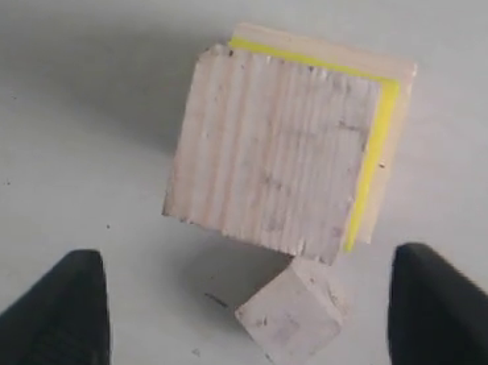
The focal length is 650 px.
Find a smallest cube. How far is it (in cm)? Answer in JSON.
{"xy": [297, 314], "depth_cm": 31.9}
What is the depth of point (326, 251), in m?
0.167
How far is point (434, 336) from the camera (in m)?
0.096
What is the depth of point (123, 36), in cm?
38.6
